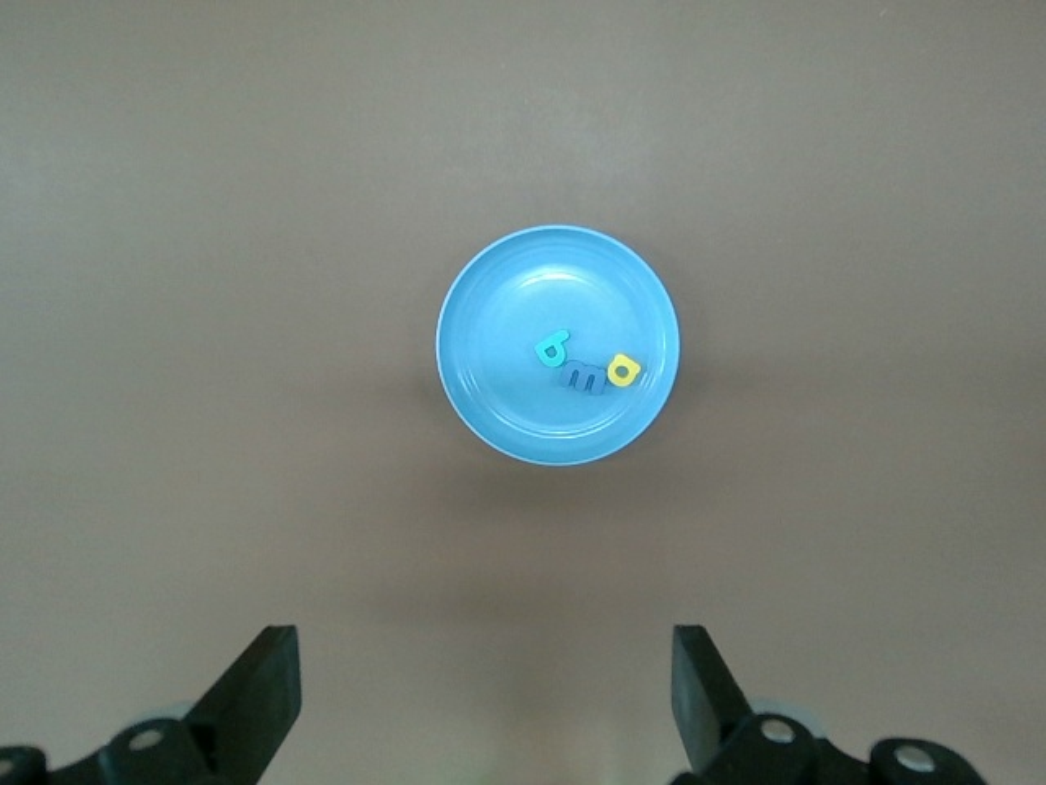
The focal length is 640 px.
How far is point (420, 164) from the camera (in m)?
0.51
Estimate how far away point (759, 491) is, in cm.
55.5
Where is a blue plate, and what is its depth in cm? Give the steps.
Location: (558, 331)
Edges: (437, 345), (679, 345)
Size in pixels = 679 - 437 = 242 px
Real size ≈ 19.5 cm
Depth = focal length * real size / size in pixels = 640 * 19.5 / 242 = 51.6 cm
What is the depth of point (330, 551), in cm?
59.6
